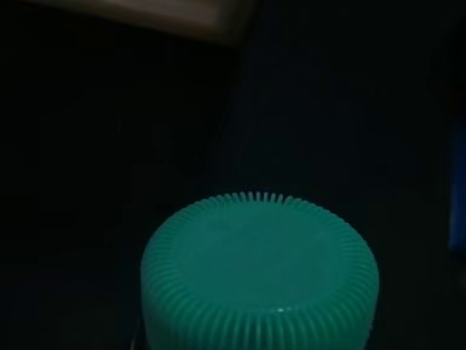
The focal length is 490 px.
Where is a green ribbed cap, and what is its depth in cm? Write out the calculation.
Position in the image: (262, 282)
Opposite edges: (143, 311), (373, 311)
Size in pixels = 373 − 143 = 230 px
True size ≈ 3.0 cm
Depth = focal length × true size ÷ size in pixels = 490 × 3.0 ÷ 230 = 6.4 cm
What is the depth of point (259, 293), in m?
0.062
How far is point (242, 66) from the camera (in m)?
0.569
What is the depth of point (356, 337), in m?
0.063
